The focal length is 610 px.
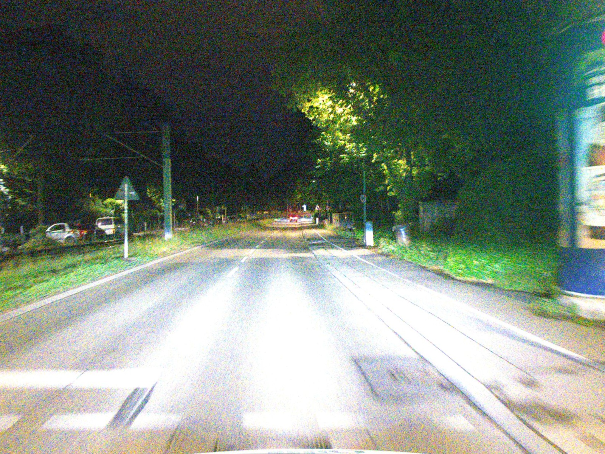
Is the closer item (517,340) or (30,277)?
(517,340)

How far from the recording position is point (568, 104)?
8686mm

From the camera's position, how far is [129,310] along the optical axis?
10.3 meters

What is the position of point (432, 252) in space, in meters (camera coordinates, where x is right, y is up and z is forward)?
(3.82, -0.72, 18.02)

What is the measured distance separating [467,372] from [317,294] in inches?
266

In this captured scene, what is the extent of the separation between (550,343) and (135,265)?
556 inches

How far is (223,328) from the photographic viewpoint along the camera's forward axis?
28.0ft

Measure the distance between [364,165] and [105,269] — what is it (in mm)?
18173

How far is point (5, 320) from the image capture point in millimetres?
9026

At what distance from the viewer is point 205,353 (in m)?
6.93

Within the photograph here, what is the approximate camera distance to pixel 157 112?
57474 millimetres

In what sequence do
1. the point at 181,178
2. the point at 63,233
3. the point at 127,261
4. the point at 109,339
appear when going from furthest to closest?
the point at 181,178, the point at 63,233, the point at 127,261, the point at 109,339

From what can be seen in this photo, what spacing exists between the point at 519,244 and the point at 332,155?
20.8m

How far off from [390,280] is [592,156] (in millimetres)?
6359

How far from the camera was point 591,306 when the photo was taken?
27.5ft

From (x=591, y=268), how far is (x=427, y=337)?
2660 mm

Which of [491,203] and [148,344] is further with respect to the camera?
[491,203]

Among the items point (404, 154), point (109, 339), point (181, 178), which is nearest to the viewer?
point (109, 339)

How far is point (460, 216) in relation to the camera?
1443cm

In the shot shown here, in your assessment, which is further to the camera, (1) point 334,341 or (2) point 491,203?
(2) point 491,203

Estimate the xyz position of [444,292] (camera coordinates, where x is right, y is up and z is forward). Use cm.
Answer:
(268, -117, 1159)

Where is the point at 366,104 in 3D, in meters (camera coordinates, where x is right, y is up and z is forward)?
(2.60, 4.73, 24.88)

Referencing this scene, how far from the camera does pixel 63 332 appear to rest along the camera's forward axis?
8.10 m
